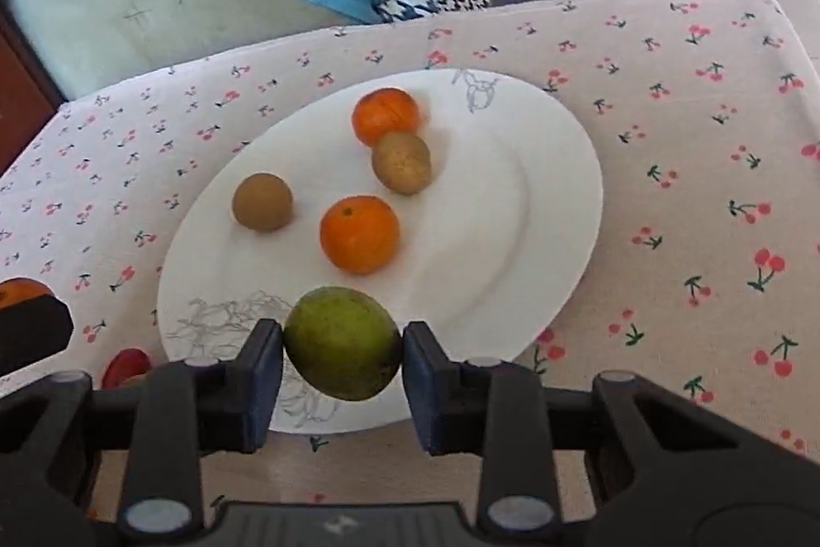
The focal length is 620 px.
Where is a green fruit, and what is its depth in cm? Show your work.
Position in the image: (339, 337)
Endpoints: (313, 385), (374, 299)
Span in the image = √((374 - 313)² + (385 - 299)²) = 105 px
Actual span ≈ 2.5 cm
Depth = focal length × actual span / span in the image = 620 × 2.5 / 105 = 14.8 cm
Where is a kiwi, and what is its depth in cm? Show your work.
Position in the image: (262, 203)
Endpoints: (232, 202), (292, 202)
Span in the image = 292 - 232 = 60 px
Actual span ≈ 2.9 cm
Depth = focal length × actual span / span in the image = 620 × 2.9 / 60 = 30.0 cm
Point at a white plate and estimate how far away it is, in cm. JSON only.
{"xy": [500, 233], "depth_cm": 23.8}
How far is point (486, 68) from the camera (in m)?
0.331
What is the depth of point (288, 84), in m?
0.404
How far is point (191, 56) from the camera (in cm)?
47.3
